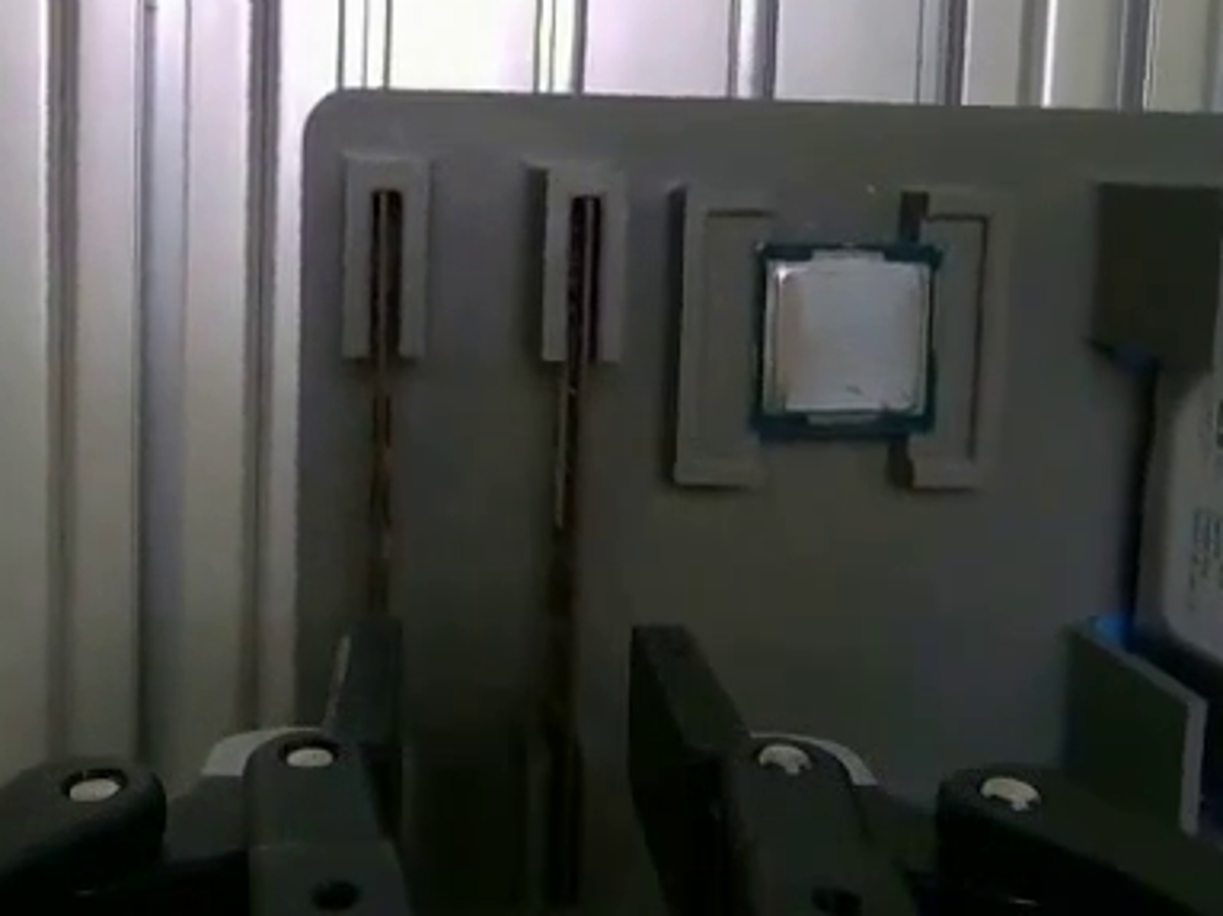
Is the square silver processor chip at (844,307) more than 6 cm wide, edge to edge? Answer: No
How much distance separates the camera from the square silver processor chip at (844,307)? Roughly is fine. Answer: 24 cm
